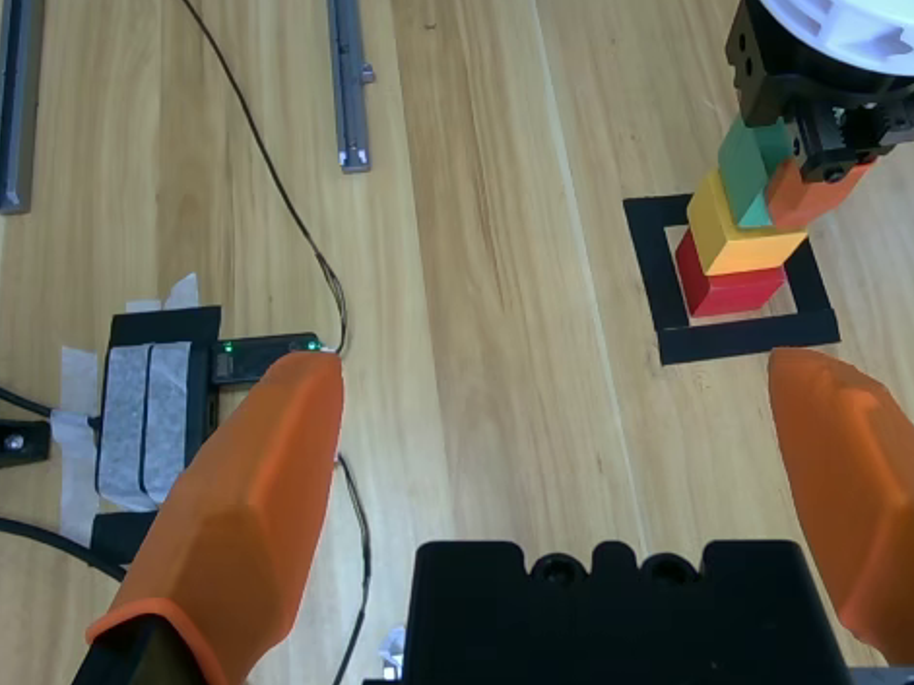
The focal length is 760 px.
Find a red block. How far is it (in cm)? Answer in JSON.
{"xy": [728, 293], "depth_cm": 39.2}
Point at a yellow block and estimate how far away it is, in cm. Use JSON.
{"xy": [728, 249], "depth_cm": 35.4}
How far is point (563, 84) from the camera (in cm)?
46.7
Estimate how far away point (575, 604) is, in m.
0.075
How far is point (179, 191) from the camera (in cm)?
42.7
